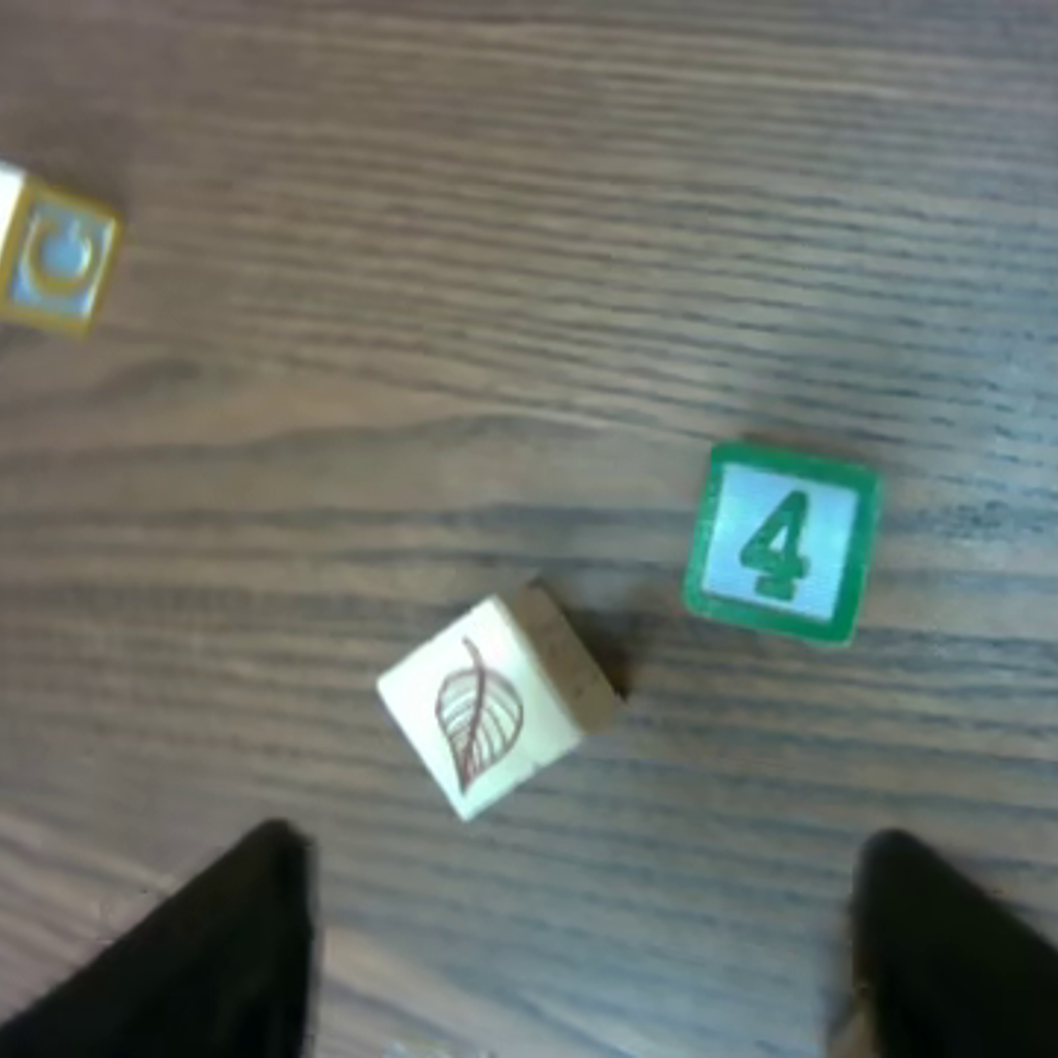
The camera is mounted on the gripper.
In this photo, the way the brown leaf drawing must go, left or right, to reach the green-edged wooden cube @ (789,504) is right.
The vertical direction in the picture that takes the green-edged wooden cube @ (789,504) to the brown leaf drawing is down.
